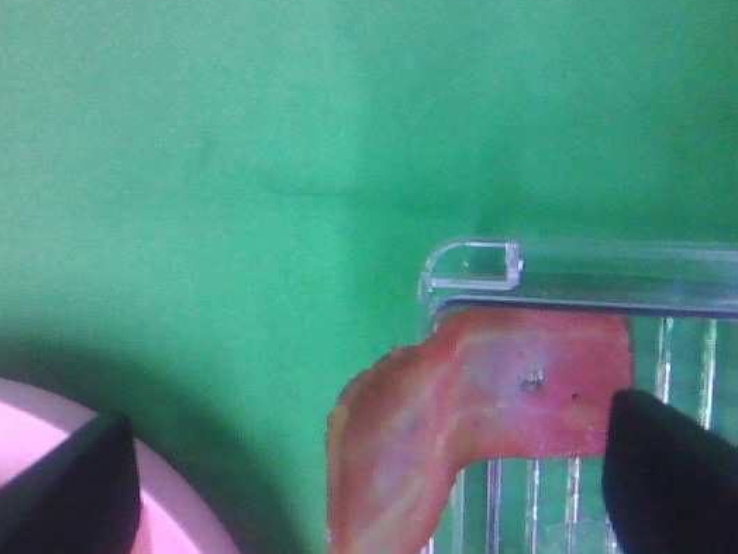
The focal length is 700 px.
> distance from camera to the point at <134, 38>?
22.1 centimeters
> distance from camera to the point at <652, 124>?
19.4 centimeters
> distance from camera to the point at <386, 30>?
20.4 centimeters
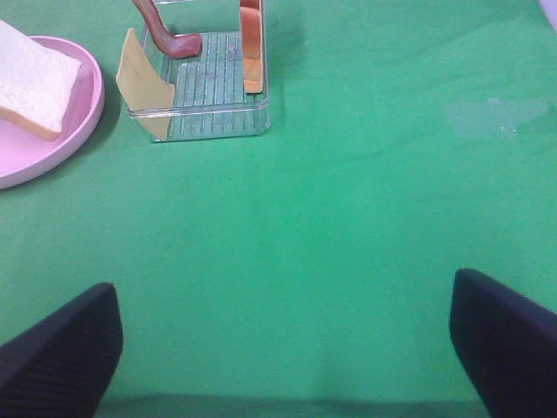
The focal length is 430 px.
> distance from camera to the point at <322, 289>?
34.2 centimeters
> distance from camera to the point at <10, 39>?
44.5 centimeters
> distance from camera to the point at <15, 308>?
35.0 centimeters
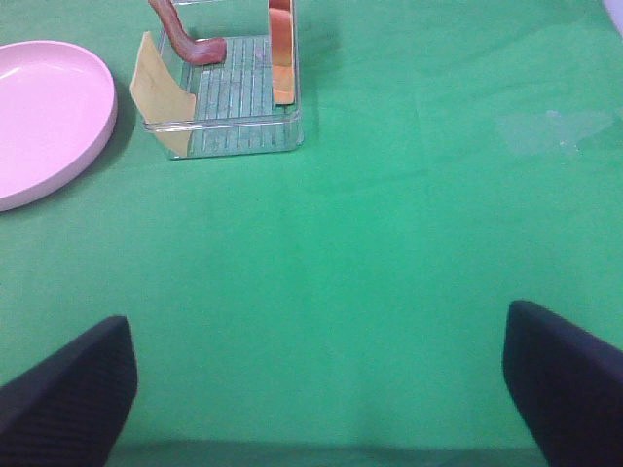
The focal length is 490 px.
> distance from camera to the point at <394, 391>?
31.5 centimeters
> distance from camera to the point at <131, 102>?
48.4 centimeters
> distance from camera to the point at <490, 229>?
37.8 centimeters
